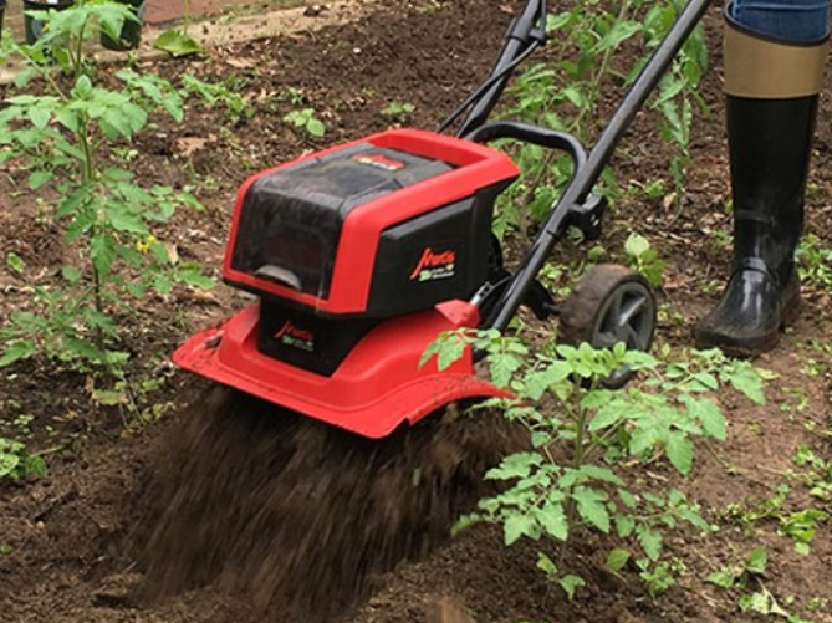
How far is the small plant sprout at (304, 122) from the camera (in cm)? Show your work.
Endpoints: (285, 115), (324, 135)
Physical span ≈ 11.1 cm
Span in pixels = √((324 − 285)² + (135 − 115)²) = 44 px
Focal length ≈ 1660 px
Depth = focal length × physical span ÷ span in pixels = 1660 × 11.1 ÷ 44 = 418.8 cm
